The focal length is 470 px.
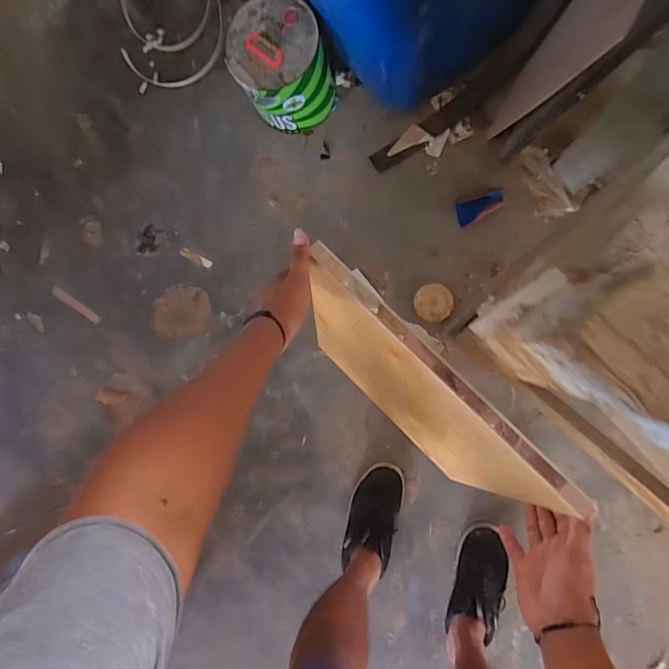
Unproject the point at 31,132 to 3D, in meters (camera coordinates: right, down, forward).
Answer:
(-0.809, -0.539, 1.246)

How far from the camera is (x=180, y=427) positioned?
31.6cm

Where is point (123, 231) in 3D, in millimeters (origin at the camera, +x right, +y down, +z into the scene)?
(-532, -259, 1177)

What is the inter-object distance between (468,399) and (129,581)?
0.354 m

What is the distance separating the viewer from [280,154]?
111.3 centimetres

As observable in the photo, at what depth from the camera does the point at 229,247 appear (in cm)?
114.0

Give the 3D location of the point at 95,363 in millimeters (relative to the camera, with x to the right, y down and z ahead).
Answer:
(-602, 73, 1172)

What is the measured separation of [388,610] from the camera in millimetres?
1060

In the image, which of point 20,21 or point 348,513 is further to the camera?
point 20,21

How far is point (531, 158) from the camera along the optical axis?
1.007 metres

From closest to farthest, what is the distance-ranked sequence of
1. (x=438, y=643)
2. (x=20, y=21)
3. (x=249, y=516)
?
1. (x=438, y=643)
2. (x=249, y=516)
3. (x=20, y=21)

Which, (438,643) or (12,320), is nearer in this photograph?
(438,643)

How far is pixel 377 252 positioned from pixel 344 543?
2.125 feet

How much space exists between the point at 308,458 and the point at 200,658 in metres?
0.544

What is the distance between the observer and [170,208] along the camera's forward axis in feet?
3.857

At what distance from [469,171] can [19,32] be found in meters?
1.257

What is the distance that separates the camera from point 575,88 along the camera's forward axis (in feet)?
2.364

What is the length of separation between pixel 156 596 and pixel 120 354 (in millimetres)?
1043

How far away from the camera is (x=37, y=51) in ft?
4.116

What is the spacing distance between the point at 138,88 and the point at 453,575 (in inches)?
54.14

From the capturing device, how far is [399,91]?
37.41 inches

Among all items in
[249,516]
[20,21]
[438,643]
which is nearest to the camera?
[438,643]

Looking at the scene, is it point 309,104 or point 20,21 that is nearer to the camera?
point 309,104
